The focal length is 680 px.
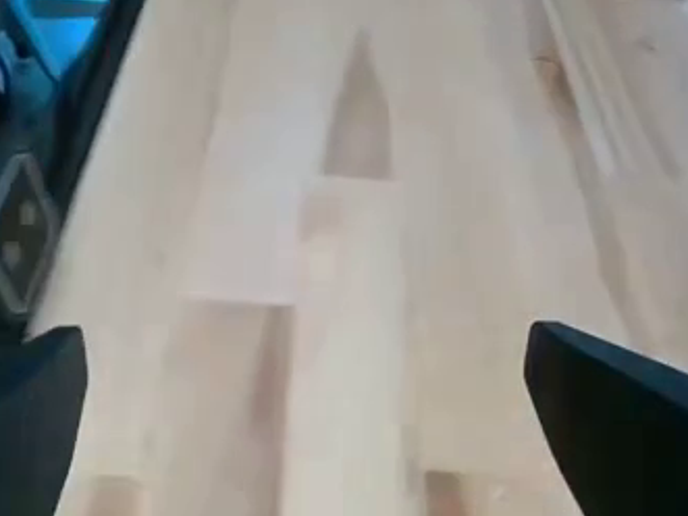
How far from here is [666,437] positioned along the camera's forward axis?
0.083 m

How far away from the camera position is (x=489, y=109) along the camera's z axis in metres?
0.337

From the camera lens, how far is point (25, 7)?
4.813ft

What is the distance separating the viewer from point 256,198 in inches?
11.10

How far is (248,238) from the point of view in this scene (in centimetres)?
26.8

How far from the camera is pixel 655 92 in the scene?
36.2 cm

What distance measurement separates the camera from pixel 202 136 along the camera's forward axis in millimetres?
301

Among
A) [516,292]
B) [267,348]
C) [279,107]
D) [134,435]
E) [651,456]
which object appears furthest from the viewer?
[279,107]

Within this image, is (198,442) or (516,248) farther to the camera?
(516,248)

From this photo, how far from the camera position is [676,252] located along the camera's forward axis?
29.3cm

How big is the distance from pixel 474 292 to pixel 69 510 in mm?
163

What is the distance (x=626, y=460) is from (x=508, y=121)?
0.862ft

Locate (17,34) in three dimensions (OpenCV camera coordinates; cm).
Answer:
(-73.9, -50.7, 142.1)

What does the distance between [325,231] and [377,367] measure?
63mm

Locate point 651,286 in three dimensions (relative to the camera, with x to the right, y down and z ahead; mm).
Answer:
(119, 11, 281)

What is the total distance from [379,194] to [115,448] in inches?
5.90

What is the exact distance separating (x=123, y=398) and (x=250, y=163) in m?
0.120

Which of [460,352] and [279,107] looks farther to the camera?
[279,107]

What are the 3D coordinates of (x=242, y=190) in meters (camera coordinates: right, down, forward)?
(-0.044, -0.029, 0.283)

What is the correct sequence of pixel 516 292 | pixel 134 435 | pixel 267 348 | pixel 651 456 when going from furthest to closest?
pixel 516 292
pixel 267 348
pixel 134 435
pixel 651 456

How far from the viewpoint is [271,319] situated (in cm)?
24.7

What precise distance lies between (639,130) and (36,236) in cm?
28.0

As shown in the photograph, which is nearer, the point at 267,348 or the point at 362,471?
the point at 362,471
